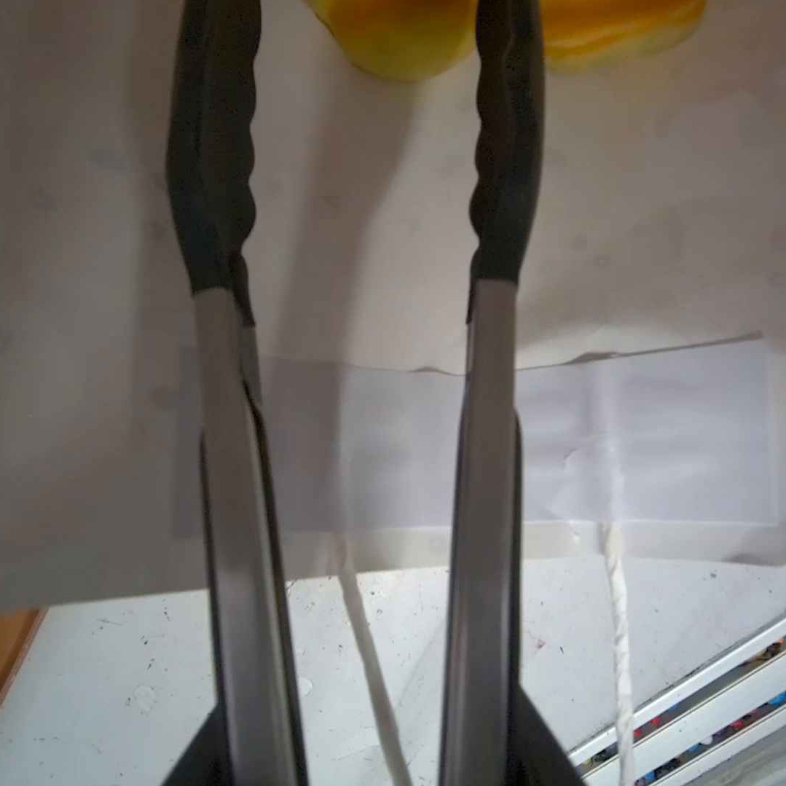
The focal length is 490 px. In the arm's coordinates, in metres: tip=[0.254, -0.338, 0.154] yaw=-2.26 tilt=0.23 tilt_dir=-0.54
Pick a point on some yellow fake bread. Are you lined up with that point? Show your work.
Yellow fake bread: pixel (394, 40)
Spot straight below the gripper: (381, 462)
Gap right in the picture: about 0.005 m
Gap up in the picture: about 0.148 m
Picture right, in the arm's axes = (cos(yaw), sin(yaw)) = (cos(-2.26), sin(-2.26)) = (-0.636, -0.772)
Picture up, in the arm's axes = (-sin(yaw), cos(yaw)) = (0.772, -0.636)
Move = gap right * picture right + gap up * picture up = 0.005 * (-0.636, -0.772) + 0.148 * (0.772, -0.636) = (0.111, -0.098) m
Target = tip + move = (0.254, -0.338) + (0.111, -0.098) = (0.365, -0.436) m
Distance to move = sqrt(0.111^2 + (-0.098)^2) = 0.148 m
Lined up (within 0.02 m)? 0.148 >= 0.02, so no
